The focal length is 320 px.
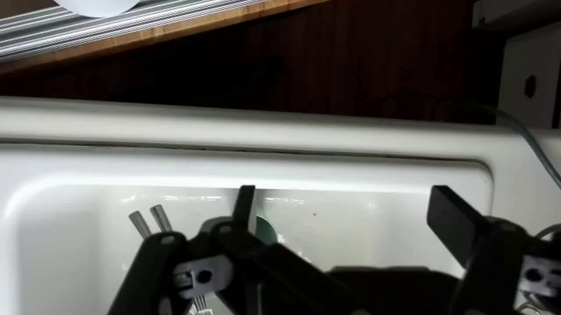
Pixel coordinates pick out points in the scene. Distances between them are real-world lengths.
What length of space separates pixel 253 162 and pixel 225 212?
23.5 centimetres

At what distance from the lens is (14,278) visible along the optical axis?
377mm

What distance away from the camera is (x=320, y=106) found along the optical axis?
4.377 feet

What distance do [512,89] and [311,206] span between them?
1191mm

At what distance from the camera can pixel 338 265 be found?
2.056 feet

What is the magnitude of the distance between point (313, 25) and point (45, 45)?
3.376 ft

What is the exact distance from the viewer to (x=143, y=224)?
1.878 ft

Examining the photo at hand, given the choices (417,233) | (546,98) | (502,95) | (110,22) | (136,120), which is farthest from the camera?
(502,95)

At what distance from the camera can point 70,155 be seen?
0.364 meters

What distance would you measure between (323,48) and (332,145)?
1007mm

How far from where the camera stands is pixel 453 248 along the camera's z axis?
0.138 m

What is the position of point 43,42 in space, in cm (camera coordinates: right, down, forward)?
(-33.6, -16.5, 45.1)

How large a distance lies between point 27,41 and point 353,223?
588mm

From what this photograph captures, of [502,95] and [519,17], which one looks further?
[502,95]

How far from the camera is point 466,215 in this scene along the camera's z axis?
0.422 feet

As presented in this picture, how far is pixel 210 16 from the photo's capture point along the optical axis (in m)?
0.457

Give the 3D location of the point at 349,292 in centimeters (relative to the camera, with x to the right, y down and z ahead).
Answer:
(1.6, 3.1, 7.6)

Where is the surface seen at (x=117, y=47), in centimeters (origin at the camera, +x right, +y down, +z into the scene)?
(-24.0, -16.3, 46.5)

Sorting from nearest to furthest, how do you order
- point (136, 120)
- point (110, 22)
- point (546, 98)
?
point (136, 120)
point (110, 22)
point (546, 98)

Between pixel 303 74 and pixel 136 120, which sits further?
pixel 303 74

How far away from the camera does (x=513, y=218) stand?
0.449m

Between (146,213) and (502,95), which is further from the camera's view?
(502,95)

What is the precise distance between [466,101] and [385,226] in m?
1.057
